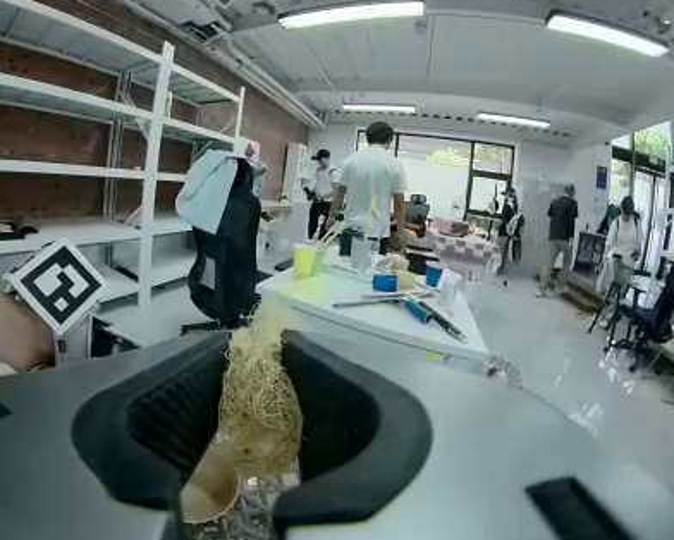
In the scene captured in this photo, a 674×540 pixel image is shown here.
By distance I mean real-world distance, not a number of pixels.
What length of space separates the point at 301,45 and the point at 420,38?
1452 mm

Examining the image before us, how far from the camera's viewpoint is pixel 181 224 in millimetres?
1835

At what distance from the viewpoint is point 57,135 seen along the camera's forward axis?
969 mm

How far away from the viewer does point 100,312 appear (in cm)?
137.2

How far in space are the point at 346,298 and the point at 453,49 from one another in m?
3.265

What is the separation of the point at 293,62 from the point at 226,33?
1.477 meters

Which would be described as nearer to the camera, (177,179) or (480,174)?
(177,179)

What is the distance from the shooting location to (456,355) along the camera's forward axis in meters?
0.623

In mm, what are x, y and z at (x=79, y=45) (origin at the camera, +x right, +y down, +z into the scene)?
(-1546, -1356, 681)

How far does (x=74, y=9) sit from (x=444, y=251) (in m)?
3.761

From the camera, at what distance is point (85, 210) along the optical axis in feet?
4.617

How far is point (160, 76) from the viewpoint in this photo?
114.5 cm

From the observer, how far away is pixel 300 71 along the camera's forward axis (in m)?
3.238

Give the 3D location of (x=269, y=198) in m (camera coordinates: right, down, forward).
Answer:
(-1.171, -1.243, 4.352)

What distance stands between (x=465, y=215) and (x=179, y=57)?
17.608ft

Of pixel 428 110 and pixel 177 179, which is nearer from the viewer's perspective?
pixel 177 179

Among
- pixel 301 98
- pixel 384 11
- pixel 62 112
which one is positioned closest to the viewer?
pixel 62 112

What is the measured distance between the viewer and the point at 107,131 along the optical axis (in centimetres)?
134.2

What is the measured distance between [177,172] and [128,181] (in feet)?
2.061

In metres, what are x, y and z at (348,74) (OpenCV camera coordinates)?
(0.340, -2.894, 3.304)

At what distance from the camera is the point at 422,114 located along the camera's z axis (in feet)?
14.977

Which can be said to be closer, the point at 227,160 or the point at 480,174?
the point at 227,160

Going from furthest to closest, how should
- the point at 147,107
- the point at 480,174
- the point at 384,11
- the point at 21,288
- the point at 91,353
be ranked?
1. the point at 480,174
2. the point at 147,107
3. the point at 384,11
4. the point at 91,353
5. the point at 21,288
